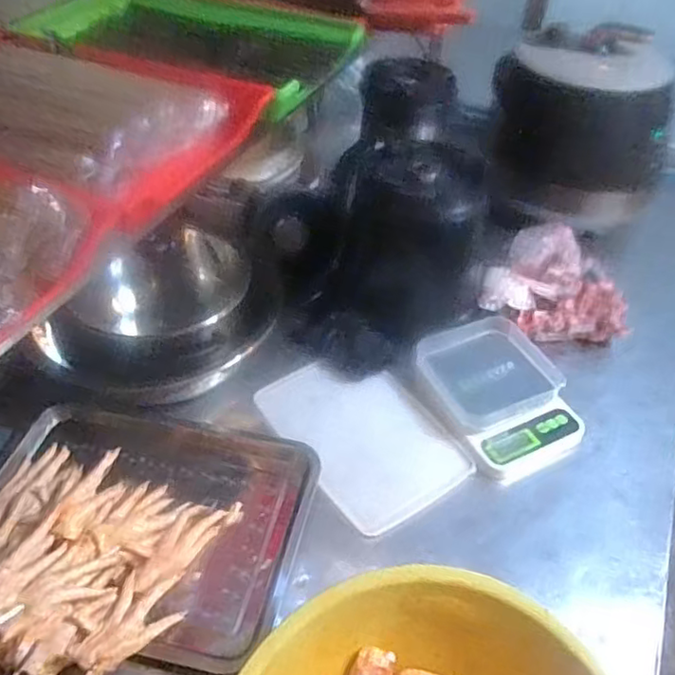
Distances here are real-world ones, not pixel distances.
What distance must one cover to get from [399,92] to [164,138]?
1.581 ft

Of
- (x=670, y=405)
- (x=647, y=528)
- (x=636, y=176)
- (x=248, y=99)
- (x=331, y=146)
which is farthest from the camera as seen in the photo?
(x=331, y=146)

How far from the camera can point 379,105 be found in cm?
96.0

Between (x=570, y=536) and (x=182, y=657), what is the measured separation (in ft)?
1.374

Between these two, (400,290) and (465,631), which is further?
(400,290)

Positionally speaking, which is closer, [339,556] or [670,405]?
[339,556]

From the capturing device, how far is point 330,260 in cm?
87.8

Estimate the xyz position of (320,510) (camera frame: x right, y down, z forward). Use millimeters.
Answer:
(-17, 187, 664)

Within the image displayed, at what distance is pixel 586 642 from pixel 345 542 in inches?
9.96

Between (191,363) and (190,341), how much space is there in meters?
0.027

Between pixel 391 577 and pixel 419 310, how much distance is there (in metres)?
0.411

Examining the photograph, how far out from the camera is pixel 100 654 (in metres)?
0.526

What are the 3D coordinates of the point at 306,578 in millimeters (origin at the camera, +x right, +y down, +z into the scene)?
(-31, 244, 618)

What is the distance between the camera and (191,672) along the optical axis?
542mm

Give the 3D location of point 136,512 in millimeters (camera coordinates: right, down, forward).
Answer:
(-207, 182, 644)

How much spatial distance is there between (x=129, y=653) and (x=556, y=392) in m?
0.546

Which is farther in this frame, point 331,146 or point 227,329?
point 331,146

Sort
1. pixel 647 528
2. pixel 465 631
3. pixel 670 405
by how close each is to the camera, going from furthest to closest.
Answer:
pixel 670 405, pixel 647 528, pixel 465 631

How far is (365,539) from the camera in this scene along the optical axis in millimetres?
654

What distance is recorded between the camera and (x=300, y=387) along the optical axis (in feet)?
2.607

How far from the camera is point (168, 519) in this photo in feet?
2.126

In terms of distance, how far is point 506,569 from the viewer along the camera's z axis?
2.095ft

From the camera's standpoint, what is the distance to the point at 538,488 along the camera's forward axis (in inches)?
27.91
